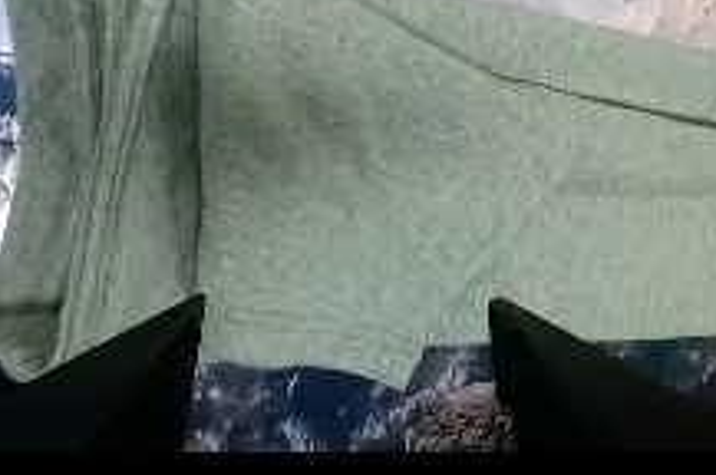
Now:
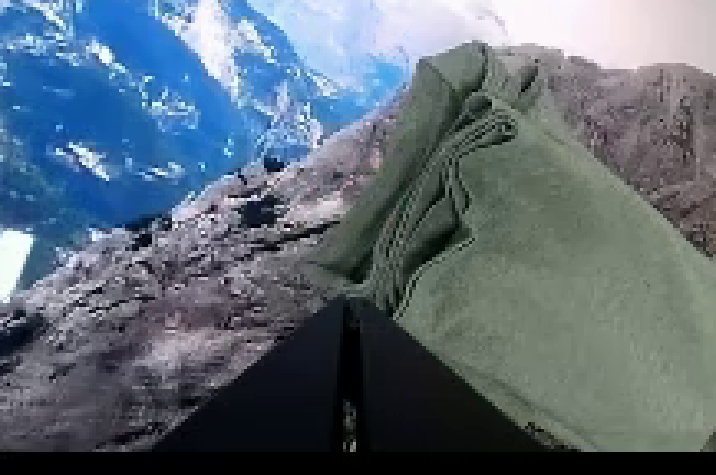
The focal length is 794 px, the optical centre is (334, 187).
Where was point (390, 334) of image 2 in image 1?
on the gripper
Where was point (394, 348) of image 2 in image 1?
on the gripper
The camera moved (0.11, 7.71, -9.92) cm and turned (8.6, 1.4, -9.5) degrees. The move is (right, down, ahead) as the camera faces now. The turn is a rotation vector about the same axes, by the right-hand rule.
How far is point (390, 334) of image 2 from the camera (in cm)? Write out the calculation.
Same point in image 1: it moves with the camera, so can't triangulate
Depth by eye ≈ 14.4 cm
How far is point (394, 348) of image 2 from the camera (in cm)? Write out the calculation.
Same point in image 1: it moves with the camera, so can't triangulate
Depth by eye ≈ 13.8 cm
